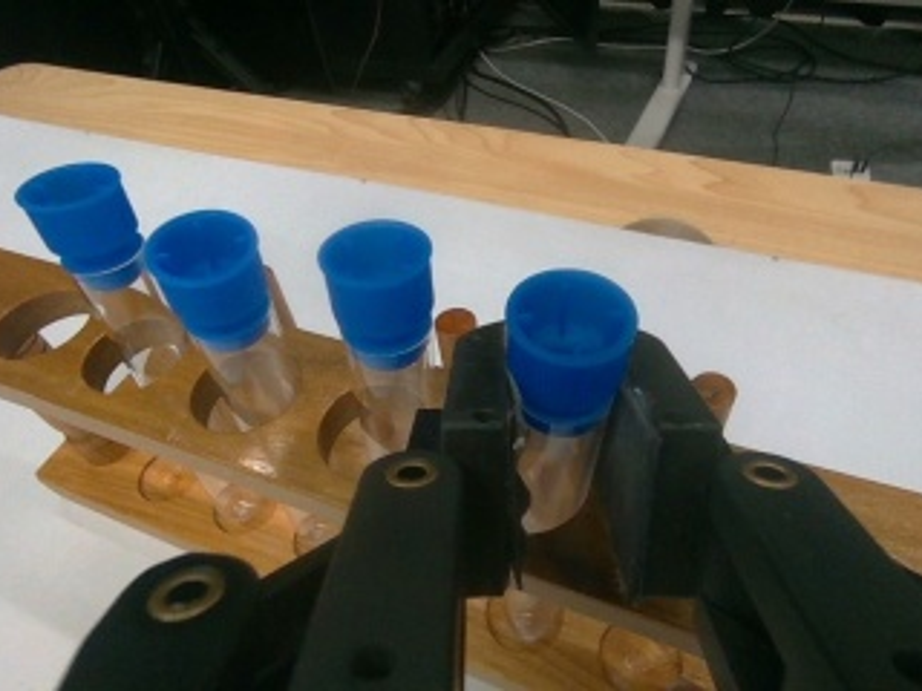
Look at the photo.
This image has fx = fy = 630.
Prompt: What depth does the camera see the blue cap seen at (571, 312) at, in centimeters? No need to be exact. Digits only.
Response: 7

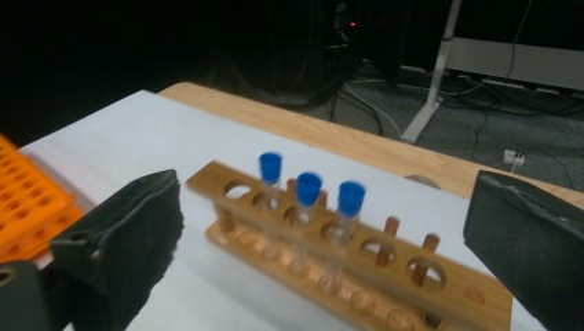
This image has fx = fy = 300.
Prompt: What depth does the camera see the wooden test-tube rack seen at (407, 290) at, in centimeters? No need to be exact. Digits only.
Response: 18

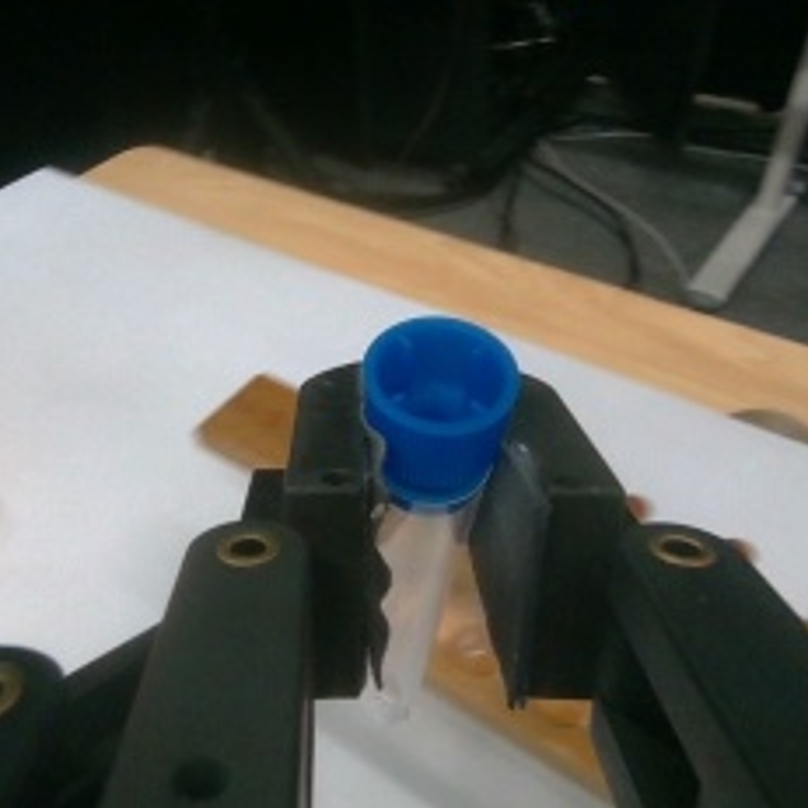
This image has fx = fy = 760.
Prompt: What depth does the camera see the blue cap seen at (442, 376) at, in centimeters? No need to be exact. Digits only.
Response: 8

